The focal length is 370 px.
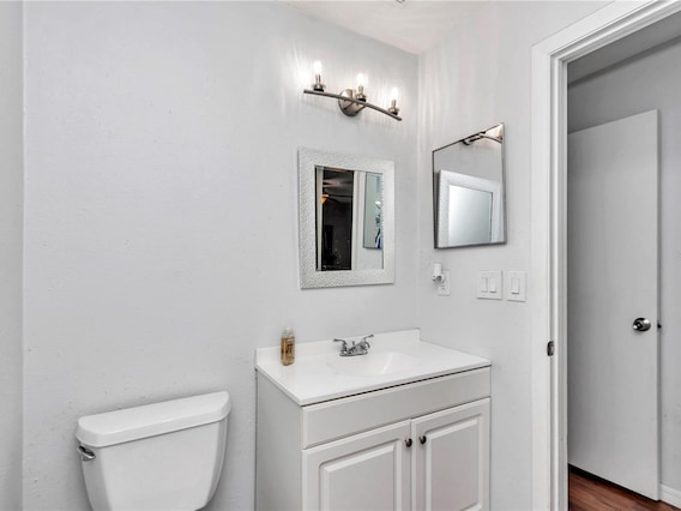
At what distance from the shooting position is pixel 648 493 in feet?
6.27

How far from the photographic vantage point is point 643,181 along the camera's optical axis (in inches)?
76.5

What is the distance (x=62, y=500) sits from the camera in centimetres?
125

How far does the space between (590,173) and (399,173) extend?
115 centimetres

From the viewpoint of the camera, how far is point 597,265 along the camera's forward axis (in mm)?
2131

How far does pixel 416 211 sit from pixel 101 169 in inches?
58.3

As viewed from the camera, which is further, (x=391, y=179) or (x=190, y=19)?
(x=391, y=179)

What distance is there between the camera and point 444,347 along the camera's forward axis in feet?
6.17

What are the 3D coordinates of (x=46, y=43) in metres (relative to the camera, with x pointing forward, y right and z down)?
(1.23, -0.99, -0.71)

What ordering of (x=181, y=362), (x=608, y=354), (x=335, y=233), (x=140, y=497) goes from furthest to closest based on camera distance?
(x=608, y=354)
(x=335, y=233)
(x=181, y=362)
(x=140, y=497)

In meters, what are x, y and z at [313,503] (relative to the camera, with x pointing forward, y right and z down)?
(1.20, -0.09, 0.81)

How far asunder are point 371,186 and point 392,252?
0.36m

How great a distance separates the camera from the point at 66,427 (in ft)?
4.13

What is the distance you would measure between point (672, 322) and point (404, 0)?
2.05m

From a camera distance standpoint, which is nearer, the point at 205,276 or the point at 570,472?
the point at 205,276

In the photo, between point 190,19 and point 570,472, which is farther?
point 570,472

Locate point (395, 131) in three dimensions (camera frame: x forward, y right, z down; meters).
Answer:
(1.97, 0.29, -0.66)

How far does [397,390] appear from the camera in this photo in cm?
137

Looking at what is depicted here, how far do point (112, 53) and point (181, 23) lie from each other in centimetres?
30

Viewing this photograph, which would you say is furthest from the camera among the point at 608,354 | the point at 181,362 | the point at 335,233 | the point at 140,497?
the point at 608,354

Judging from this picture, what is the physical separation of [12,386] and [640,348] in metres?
2.70

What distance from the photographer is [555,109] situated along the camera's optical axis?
4.75ft

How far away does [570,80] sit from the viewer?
2371 mm
